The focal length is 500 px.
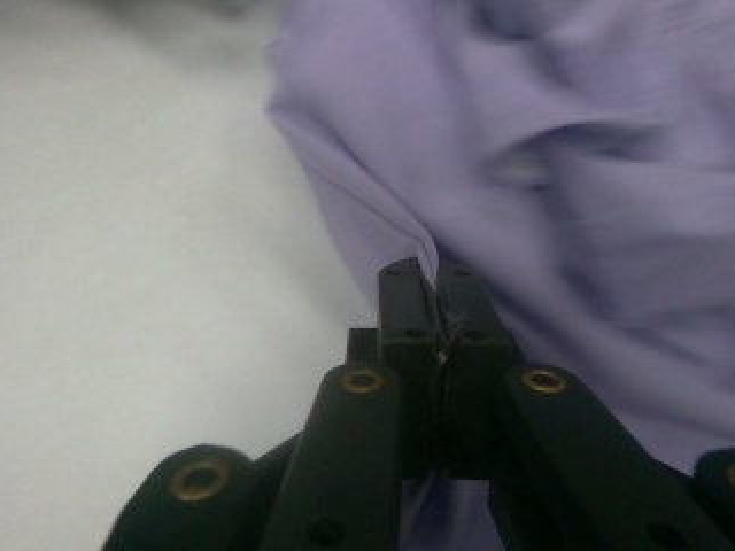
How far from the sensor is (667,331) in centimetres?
14.7

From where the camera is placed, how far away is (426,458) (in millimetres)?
82

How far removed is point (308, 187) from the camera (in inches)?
6.42

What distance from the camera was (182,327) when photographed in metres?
0.141

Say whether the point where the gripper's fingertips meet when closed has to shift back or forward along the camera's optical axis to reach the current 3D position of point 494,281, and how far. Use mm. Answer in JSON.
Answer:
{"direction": "forward", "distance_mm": 37}

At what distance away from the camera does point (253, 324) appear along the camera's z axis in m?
0.142

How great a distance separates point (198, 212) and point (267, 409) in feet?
0.222

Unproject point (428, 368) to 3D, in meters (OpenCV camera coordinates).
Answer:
(0.010, 0.015, 0.079)

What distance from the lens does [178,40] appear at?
0.195 m

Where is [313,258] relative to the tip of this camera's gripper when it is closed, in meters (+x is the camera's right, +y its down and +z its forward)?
(-0.026, -0.012, 0.039)

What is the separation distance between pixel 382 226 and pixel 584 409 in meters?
0.095

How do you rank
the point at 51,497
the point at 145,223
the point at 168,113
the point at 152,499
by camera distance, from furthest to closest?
the point at 168,113 → the point at 145,223 → the point at 51,497 → the point at 152,499

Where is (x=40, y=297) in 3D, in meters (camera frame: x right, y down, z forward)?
(-0.095, 0.006, 0.145)

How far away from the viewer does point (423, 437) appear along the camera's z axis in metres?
0.081

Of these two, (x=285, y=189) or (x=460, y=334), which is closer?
(x=460, y=334)

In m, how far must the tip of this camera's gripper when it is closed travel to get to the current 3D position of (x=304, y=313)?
0.042

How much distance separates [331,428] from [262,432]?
0.235 feet

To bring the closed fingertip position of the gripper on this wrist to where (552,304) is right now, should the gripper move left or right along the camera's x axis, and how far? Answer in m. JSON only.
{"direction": "right", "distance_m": 0.044}

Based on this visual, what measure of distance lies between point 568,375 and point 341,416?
0.114 feet

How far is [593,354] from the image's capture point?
140 mm

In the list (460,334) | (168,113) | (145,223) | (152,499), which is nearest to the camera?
(152,499)

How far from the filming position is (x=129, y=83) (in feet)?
0.606

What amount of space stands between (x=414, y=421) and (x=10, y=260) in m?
0.138

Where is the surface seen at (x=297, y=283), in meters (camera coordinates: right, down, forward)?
(-0.021, 0.002, 0.147)

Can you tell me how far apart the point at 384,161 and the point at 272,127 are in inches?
1.72

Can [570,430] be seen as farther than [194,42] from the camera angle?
No

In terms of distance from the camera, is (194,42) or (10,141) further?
(194,42)
